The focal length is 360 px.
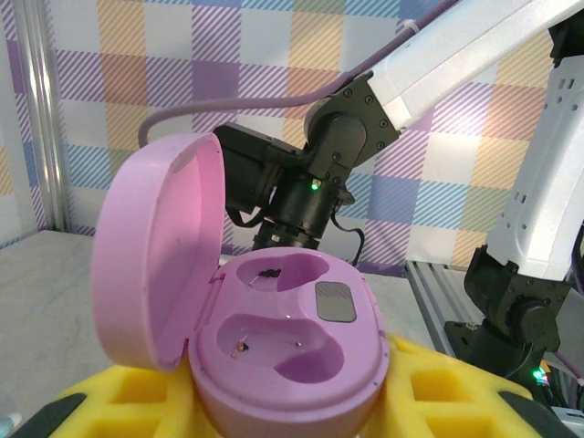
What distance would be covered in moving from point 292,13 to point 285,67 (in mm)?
86

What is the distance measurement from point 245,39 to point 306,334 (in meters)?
0.65

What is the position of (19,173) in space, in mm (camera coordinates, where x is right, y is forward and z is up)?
(-508, 674, 88)

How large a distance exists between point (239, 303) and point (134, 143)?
0.72 m

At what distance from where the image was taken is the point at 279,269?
0.316 feet

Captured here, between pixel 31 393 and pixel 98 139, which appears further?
pixel 98 139

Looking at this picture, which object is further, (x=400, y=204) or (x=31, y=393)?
(x=400, y=204)

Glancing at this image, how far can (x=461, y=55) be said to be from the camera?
0.27 metres

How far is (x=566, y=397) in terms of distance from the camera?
15.81 inches

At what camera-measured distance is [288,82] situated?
2.102 feet

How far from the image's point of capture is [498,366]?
1.243 feet

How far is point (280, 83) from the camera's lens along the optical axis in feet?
2.11

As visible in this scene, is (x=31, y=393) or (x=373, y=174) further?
(x=373, y=174)

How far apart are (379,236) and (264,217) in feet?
1.42

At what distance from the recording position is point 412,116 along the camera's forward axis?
0.921ft

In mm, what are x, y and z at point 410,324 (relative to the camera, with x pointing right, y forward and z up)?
(175, 505, -148)

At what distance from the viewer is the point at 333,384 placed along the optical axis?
5.7 cm
